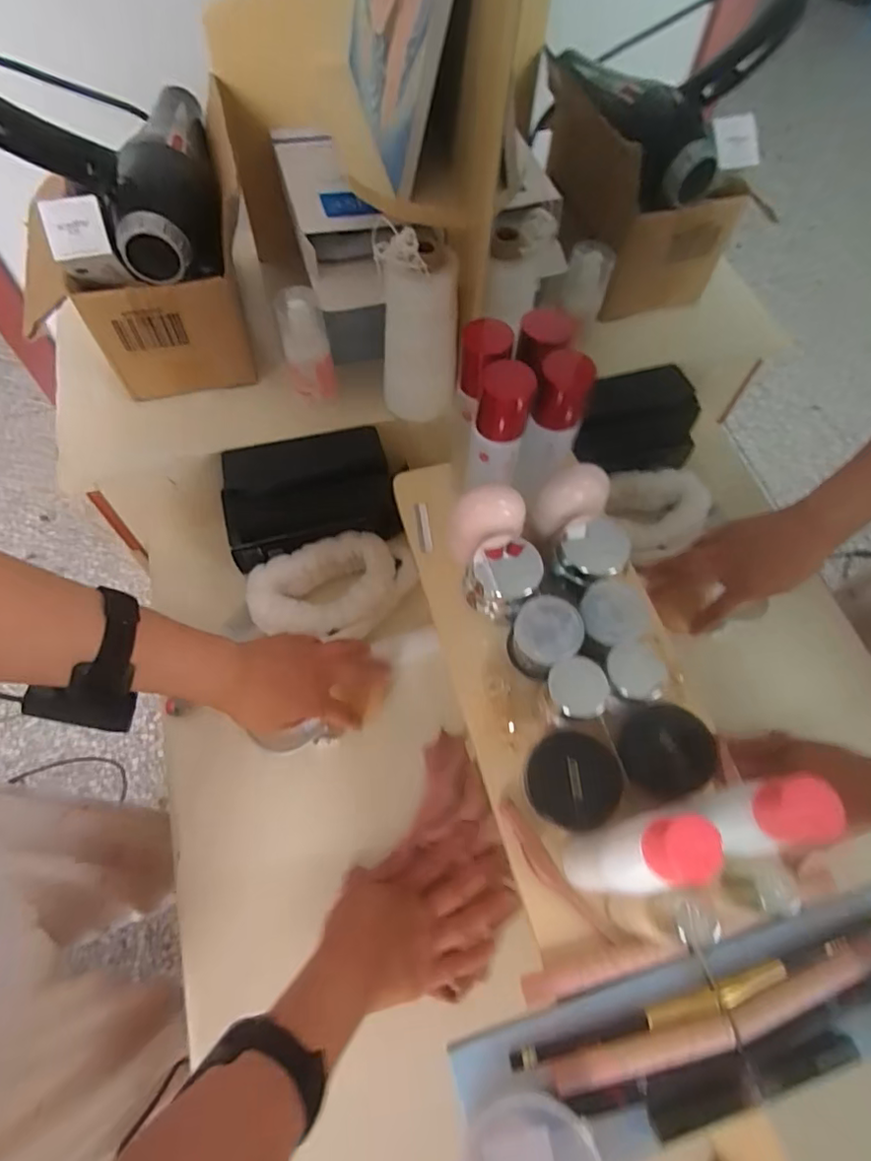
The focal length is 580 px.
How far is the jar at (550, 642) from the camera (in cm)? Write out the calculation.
Opposite edges: (541, 594), (542, 680)
Real span: about 6.9 cm
Apparent span = sqrt((542 - 541)^2 + (680 - 594)^2) = 86 px
Distance = focal length * real span / apparent span = 580 * 6.9 / 86 = 46.5 cm
